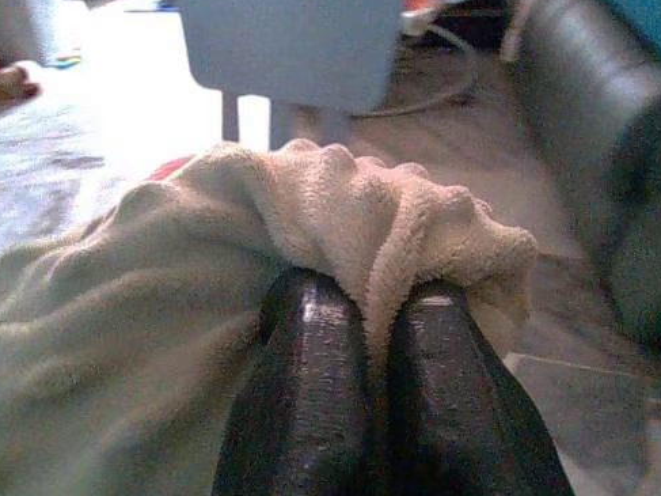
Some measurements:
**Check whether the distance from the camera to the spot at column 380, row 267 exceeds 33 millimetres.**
Yes.

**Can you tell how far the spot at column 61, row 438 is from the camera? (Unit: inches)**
3.6 inches.

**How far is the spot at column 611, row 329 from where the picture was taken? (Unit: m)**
1.075 metres.

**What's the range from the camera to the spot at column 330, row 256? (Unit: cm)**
8.5 centimetres.

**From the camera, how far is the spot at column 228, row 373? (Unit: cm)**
10.0 centimetres.

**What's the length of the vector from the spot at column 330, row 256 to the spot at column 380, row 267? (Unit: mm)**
9 millimetres.

